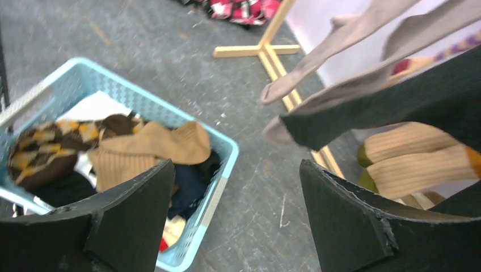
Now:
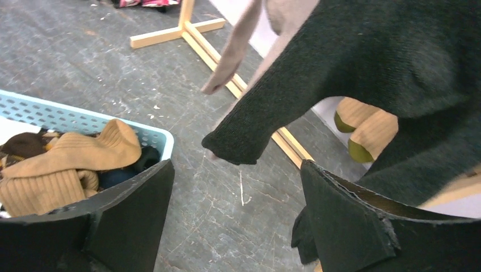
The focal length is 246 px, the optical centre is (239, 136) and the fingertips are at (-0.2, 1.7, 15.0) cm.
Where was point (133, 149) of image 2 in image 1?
[201, 150]
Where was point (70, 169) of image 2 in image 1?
[151, 155]
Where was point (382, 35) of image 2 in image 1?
out of view
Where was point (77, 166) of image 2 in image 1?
[156, 154]
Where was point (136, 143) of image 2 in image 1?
[208, 146]
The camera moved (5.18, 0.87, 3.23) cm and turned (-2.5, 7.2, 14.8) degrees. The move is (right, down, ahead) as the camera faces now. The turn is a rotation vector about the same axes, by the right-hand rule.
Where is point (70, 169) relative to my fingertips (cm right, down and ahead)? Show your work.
Same point in image 1: (151, 155)
Lens distortion: small
With the camera's turn undone = (151, 155) rotated by (2.5, -7.2, -14.8) degrees = (122, 172)
Disparity in x = 122 − 70 = 52 px
Pixels from centre = 122 − 239 = -117 px
Depth = (focal length × move right − pixels from centre × move ahead) / disparity = (246 × 5.18 − (-117) × 3.23) / 52 = (1274.28 − (-377.91)) / 52 = 1652.19 / 52 = 31.8 cm
Right of the camera ≈ -22.1 cm
Down from the camera ≈ 4.2 cm
Offset = (right, down, depth) − fingertips = (-22.1, 4.2, 31.8) − (-0.2, 1.7, 15.0) = (-21.9, 2.5, 16.8) cm
Is that point where the fingertips would close? no
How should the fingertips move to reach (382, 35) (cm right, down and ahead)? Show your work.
Same point in image 1: out of view, so can't triangulate
Depth by eye ≈ 14.2 cm
Right of the camera ≈ 8.4 cm
Down from the camera ≈ -5.9 cm
Offset = (right, down, depth) − fingertips = (8.4, -5.9, 14.2) − (-0.2, 1.7, 15.0) = (8.6, -7.6, -0.8) cm
Is that point where the fingertips would close? no
